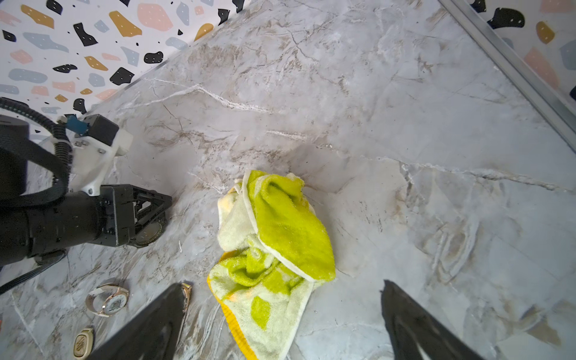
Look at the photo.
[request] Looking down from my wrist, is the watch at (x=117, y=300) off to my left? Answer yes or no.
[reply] Yes.
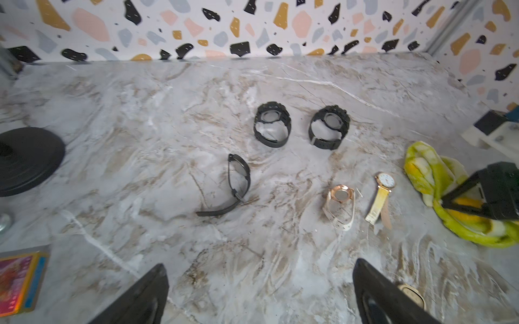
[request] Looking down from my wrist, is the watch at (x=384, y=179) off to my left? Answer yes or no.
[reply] No.
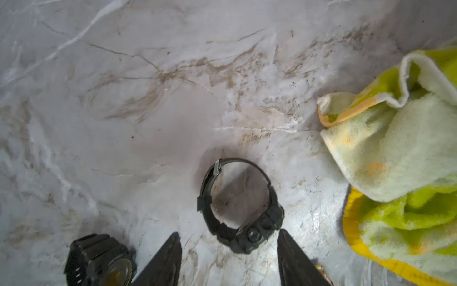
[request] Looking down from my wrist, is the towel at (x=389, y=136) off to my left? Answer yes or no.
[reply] No.
